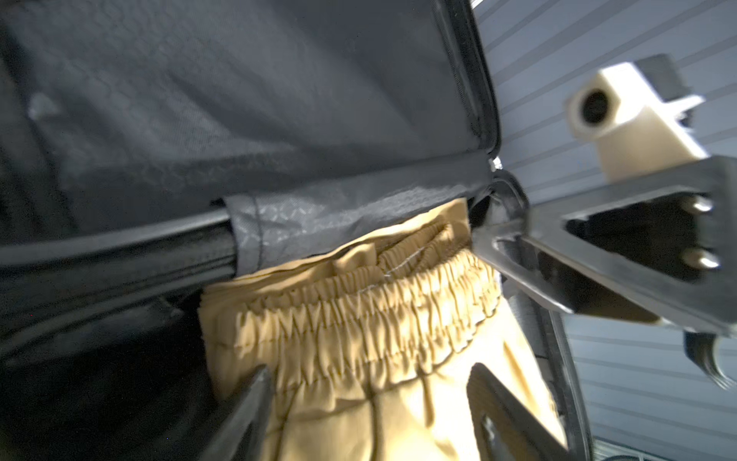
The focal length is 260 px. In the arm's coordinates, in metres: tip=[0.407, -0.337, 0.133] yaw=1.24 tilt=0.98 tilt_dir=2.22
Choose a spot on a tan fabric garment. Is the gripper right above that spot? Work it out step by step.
Tan fabric garment: pixel (369, 324)
Where the gripper would land: (344, 374)
Error right in the picture ≈ 0.012 m
Error up in the picture ≈ 0.018 m
Picture right, in the arm's axes = (cos(yaw), sin(yaw)) = (cos(1.24), sin(1.24)) = (0.325, 0.946)
Picture up, in the arm's axes = (-sin(yaw), cos(yaw)) = (-0.946, 0.325)
Move = error right × picture right + error up × picture up = 0.012 × (0.325, 0.946) + 0.018 × (-0.946, 0.325) = (-0.013, 0.017) m
Target = tip + move = (0.407, -0.337) + (-0.013, 0.017) = (0.394, -0.320) m
Length of the move = √((-0.013)² + 0.017²) = 0.021 m
Lined up (within 0.02 m)? 0.021 ≥ 0.02, so no
